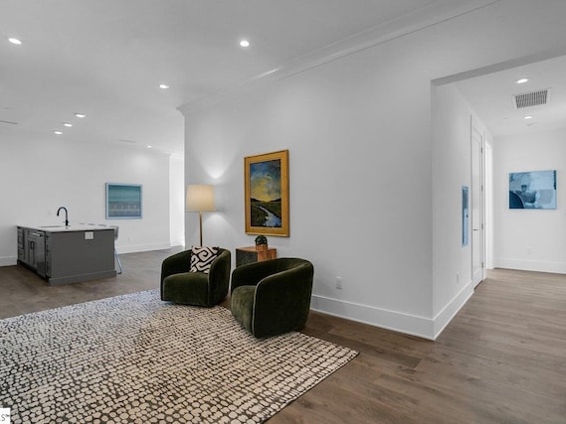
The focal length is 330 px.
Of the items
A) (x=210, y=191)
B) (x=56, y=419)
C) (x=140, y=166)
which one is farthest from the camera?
(x=140, y=166)

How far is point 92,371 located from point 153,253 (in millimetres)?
6862

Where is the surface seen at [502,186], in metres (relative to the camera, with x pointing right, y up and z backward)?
(4.59, 0.54, -6.94)

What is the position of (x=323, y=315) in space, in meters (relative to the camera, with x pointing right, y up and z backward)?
(0.47, -1.19, -3.79)

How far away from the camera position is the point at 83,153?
827 centimetres

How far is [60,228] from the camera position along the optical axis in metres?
5.81

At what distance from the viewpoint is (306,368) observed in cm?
251

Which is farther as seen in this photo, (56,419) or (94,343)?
(94,343)

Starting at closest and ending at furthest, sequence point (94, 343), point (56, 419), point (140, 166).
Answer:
1. point (56, 419)
2. point (94, 343)
3. point (140, 166)

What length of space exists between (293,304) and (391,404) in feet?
4.19

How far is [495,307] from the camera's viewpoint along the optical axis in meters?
4.17

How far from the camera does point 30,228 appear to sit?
6.32m

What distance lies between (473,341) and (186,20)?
13.3ft

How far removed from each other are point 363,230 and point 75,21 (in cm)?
349

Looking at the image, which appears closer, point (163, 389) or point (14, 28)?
point (163, 389)

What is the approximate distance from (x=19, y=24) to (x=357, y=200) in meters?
3.75

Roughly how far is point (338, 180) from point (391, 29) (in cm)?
156

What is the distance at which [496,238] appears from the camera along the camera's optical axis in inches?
276

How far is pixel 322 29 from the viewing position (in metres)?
3.28

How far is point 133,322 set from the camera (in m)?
3.55

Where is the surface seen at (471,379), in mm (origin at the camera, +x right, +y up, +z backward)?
(1351, -1209, -2384)

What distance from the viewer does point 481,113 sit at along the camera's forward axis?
5289 mm

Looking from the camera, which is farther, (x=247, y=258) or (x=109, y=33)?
(x=247, y=258)
